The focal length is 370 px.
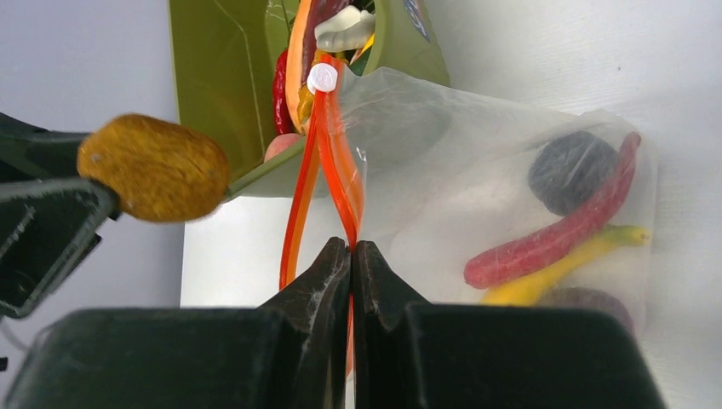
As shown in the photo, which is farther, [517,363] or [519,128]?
[519,128]

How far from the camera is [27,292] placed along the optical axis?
7.05 inches

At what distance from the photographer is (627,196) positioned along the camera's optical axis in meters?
0.287

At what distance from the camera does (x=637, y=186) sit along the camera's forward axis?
28.4 cm

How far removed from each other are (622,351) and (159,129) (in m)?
0.189

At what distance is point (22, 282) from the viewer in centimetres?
17.8

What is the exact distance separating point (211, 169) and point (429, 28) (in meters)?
0.273

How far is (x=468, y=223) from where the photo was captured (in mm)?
369

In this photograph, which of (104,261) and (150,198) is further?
(104,261)

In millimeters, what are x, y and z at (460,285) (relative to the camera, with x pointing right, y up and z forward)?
(100, -81, 359)

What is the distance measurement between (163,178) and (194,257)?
56.8 cm

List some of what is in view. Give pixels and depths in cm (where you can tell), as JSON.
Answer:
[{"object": "red pepper", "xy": [553, 234], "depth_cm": 31.2}, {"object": "clear bag", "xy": [477, 162]}, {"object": "yellow banana", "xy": [553, 274], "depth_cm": 31.3}, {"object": "red-orange zipper", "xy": [328, 170]}]

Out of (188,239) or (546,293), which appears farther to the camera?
(188,239)

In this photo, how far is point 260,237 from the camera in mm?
564

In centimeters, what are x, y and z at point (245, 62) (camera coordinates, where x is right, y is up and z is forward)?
(-16.0, 19.9, 51.9)

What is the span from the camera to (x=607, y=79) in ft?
0.989

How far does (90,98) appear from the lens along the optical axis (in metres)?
0.631

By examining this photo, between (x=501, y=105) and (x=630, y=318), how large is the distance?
20.9 centimetres
